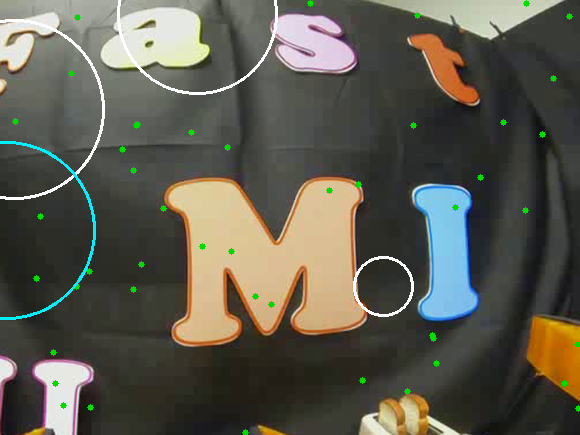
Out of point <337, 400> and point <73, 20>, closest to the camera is point <337, 400>.
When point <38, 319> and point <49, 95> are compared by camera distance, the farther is point <49, 95>.
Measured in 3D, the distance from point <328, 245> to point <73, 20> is 100 cm.
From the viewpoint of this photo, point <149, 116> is 72 cm away.
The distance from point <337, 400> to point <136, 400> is 38 cm.
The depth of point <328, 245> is 68 cm.
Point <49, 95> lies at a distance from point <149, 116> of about 26 cm.
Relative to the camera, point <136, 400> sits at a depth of 53 cm.
